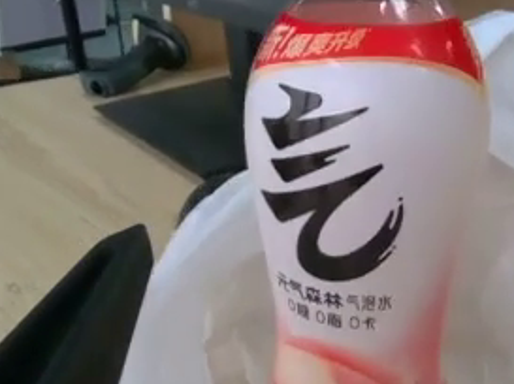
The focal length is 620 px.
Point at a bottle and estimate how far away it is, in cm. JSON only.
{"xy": [364, 95], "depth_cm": 12.8}
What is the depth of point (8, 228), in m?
0.41
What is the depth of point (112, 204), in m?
0.44
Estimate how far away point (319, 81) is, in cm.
12.9
